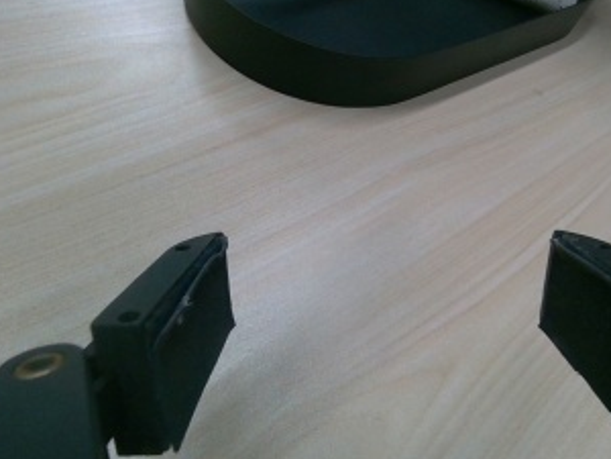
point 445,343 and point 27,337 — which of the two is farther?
point 445,343

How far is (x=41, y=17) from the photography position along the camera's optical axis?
20.4 centimetres

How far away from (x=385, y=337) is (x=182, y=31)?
171mm

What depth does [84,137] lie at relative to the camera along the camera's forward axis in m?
0.176

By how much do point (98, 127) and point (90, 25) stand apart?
2.43 inches

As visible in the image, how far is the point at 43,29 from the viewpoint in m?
0.201

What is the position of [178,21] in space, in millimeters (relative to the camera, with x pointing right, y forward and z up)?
(-61, 220, 101)

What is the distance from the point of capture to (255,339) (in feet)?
0.479

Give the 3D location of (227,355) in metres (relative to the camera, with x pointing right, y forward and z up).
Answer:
(-0.024, 0.142, -0.040)

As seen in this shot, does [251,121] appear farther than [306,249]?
Yes

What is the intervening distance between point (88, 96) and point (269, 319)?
0.387 feet

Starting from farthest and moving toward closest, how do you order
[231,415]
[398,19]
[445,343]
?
[398,19]
[445,343]
[231,415]

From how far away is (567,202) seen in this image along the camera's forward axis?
0.205 meters

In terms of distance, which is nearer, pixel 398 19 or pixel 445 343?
pixel 445 343

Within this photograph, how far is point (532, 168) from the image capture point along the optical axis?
213 mm

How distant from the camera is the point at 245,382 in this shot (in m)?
0.139

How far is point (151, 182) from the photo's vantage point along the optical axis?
170mm

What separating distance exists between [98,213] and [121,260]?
0.80 inches

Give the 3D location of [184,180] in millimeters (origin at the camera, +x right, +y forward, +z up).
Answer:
(-46, 173, 19)

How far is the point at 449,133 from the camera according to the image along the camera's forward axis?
0.705 feet

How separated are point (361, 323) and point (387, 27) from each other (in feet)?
0.589

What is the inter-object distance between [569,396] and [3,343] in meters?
0.186

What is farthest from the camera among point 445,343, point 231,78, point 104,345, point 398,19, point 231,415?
point 398,19
